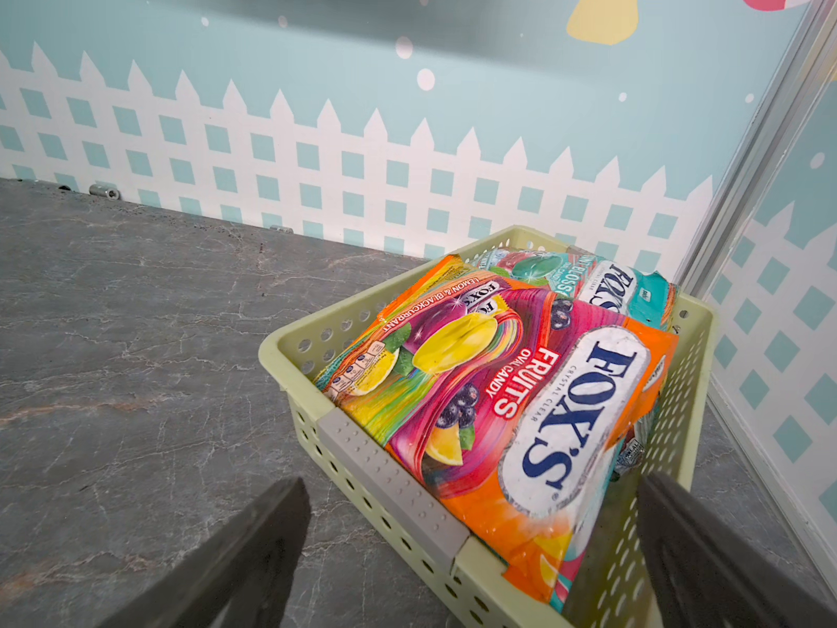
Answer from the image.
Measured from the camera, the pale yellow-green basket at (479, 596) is 12 cm away.
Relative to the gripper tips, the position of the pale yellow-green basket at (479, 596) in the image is lower.
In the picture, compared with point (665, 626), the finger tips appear higher.
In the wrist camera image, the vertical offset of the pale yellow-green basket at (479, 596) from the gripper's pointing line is 5 cm down.
